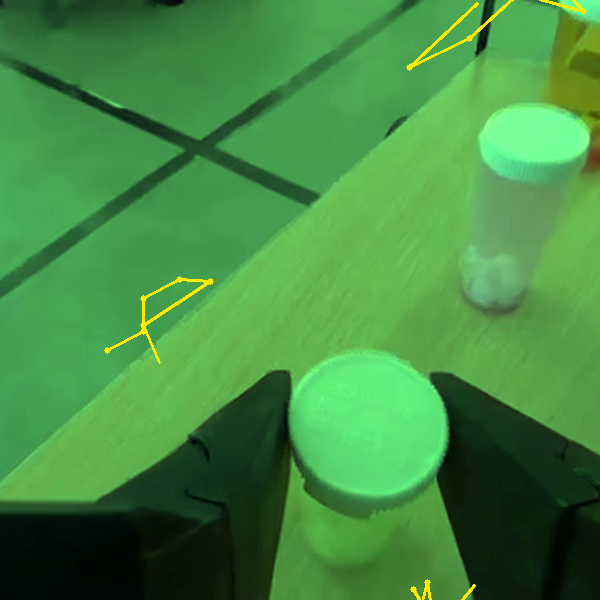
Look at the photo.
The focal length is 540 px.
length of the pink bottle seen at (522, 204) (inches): 2.5
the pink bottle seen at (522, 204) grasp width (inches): 1.0
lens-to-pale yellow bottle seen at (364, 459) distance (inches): 3.4
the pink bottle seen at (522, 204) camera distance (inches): 5.7
